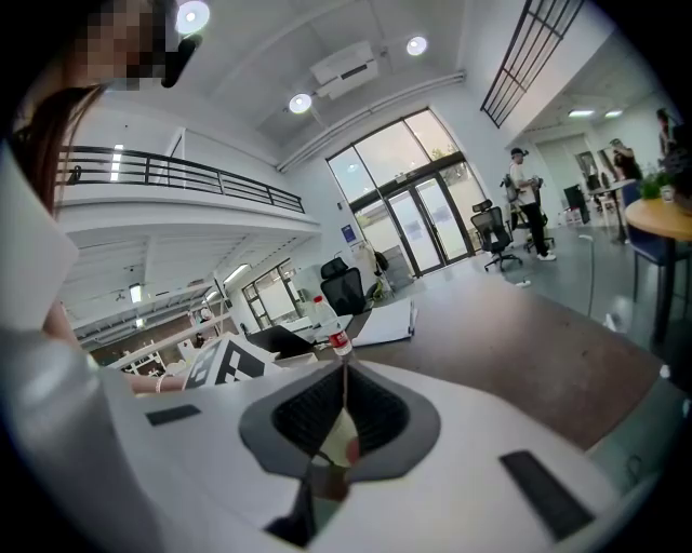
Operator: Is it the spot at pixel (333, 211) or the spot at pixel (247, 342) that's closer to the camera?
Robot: the spot at pixel (247, 342)
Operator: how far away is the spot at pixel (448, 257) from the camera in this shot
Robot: 3.76 m
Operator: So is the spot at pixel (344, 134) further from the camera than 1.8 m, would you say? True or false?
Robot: true
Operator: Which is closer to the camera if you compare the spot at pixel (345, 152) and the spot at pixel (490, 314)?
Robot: the spot at pixel (490, 314)
